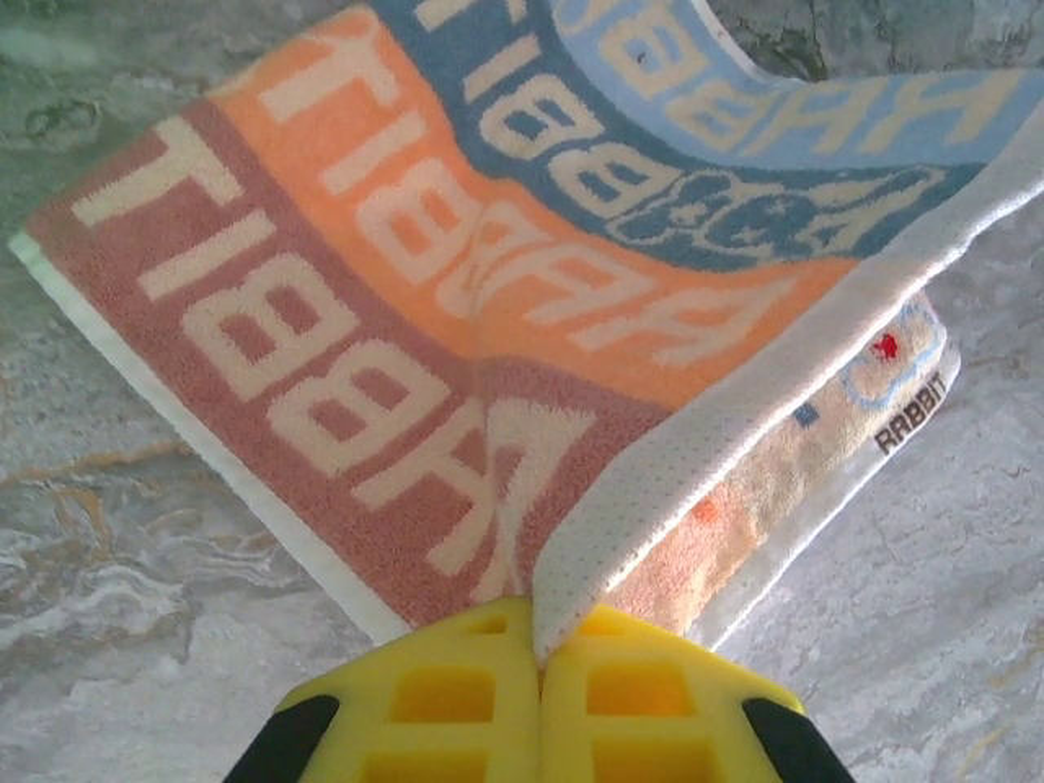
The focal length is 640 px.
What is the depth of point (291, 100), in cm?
21.1
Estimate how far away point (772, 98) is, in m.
0.244
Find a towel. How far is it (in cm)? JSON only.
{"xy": [436, 248], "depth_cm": 21.8}
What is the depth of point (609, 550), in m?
0.083
